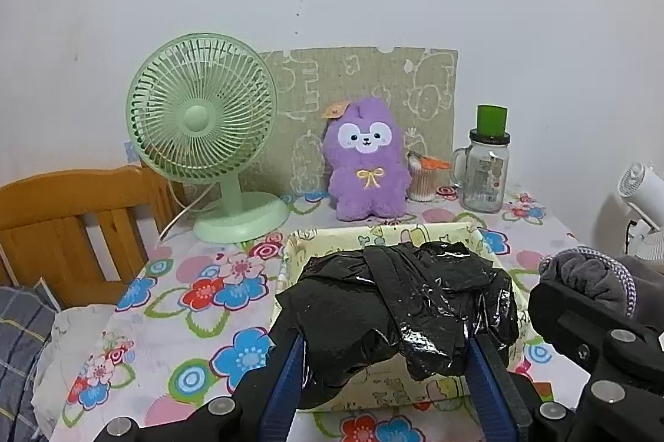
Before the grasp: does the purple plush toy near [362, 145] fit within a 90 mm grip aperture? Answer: No
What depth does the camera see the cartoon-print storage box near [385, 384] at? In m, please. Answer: 0.268 m
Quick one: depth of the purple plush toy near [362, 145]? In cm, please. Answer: 58.6 cm
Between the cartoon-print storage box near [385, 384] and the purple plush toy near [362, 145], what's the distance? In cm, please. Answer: 42.1 cm
